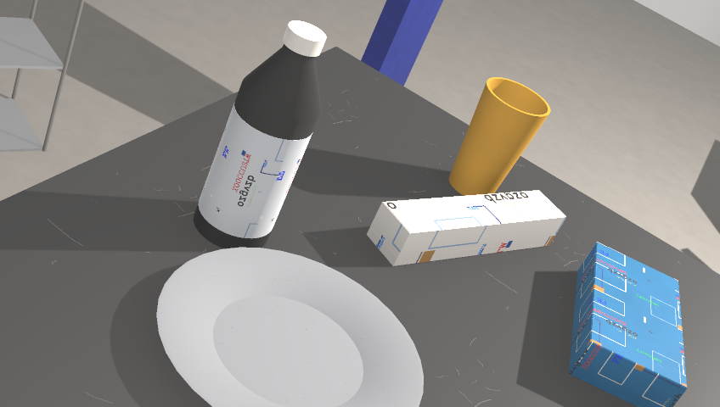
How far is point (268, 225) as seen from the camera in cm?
80.4

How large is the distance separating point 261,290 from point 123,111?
1.697 metres

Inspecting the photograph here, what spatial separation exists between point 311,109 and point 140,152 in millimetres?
198

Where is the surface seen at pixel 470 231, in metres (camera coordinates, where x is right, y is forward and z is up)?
(0.101, 0.905, -0.026)

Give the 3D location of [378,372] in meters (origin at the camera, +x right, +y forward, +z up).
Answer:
(0.014, 0.735, -0.126)

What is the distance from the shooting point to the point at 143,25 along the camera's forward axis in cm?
276.5

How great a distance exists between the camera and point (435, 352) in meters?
0.795

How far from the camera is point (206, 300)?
0.727 meters

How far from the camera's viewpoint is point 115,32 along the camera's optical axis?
2.670m

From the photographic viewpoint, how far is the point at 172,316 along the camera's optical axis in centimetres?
69.2

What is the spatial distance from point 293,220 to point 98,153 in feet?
4.651

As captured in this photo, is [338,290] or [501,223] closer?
[338,290]

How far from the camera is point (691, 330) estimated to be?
0.979m

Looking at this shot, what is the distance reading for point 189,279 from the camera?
73.1cm

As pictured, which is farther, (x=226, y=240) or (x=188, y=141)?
(x=188, y=141)

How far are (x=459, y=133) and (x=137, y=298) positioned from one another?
0.533 m

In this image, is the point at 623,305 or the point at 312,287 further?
the point at 623,305
